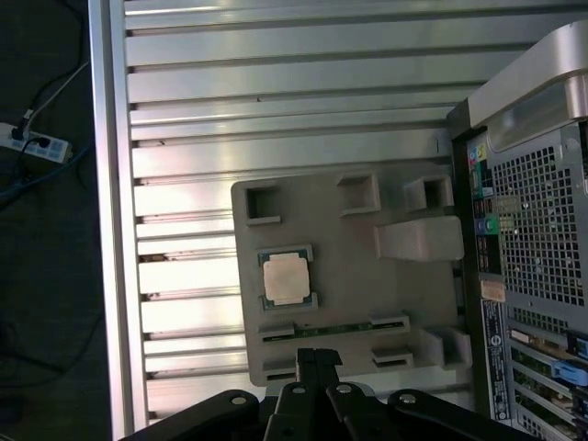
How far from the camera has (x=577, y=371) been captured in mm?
239

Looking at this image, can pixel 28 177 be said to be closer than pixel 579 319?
No

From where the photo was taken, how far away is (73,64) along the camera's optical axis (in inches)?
46.82

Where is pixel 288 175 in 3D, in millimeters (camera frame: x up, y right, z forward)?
(52, -5, 378)

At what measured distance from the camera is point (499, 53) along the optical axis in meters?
0.387

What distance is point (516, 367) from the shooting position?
34.3cm

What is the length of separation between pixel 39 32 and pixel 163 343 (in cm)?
132.2

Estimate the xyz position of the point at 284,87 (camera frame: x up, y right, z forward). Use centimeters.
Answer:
(14.5, -0.9, 38.1)

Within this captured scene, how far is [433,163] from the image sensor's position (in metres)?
0.383

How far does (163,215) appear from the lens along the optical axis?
0.374 meters

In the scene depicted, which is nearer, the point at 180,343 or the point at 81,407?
the point at 180,343

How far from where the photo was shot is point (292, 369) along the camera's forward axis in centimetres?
34.1

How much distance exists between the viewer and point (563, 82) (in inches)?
9.01

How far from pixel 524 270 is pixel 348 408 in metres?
0.258

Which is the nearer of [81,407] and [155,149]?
[155,149]

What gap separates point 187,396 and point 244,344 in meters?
0.078

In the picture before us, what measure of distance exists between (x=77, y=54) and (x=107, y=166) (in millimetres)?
1097

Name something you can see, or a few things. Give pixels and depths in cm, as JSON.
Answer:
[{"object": "small square silver-topped cpu", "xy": [286, 278], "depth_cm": 35.1}, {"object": "grey tray", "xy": [367, 294], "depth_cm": 36.8}]
